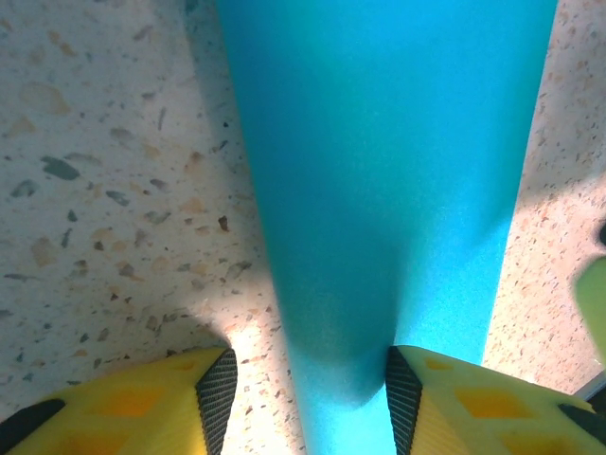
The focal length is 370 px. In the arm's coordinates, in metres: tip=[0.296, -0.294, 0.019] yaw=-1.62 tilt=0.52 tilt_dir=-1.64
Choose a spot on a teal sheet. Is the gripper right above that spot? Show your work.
Teal sheet: at (421, 85)
Spot straight below the gripper: (302, 355)
Gap right in the picture ≈ 0.028 m
Gap up in the picture ≈ 0.064 m
Picture right, in the arm's axes = (cos(yaw), sin(yaw)) = (cos(-1.62), sin(-1.62)) = (-0.049, -0.999)
Picture up, in the arm's axes = (-sin(yaw), cos(yaw)) = (0.999, -0.049)
Move = gap right × picture right + gap up × picture up = 0.028 × (-0.049, -0.999) + 0.064 × (0.999, -0.049) = (0.063, -0.031) m
Target = tip + move = (0.296, -0.294) + (0.063, -0.031) = (0.359, -0.325) m
Length of the move = √(0.063² + (-0.031)²) = 0.070 m
Lined up (within 0.02 m)? 0.070 ≥ 0.02, so no
